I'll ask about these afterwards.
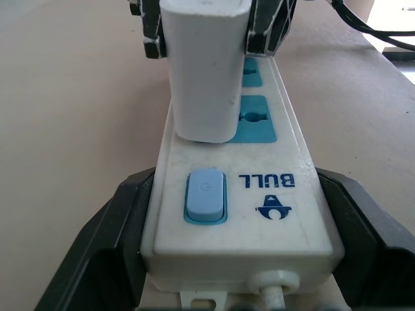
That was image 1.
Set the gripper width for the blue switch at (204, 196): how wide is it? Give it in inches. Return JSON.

{"result_in": 0.5}

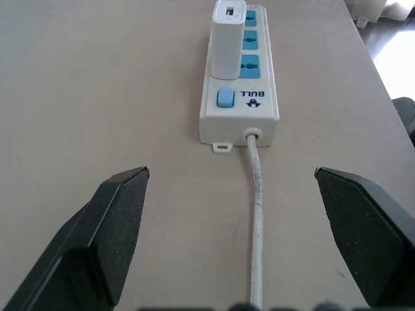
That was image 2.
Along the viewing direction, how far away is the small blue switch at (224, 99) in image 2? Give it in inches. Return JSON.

{"result_in": 7.2}

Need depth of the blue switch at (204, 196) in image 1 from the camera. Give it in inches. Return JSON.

{"result_in": 3.1}

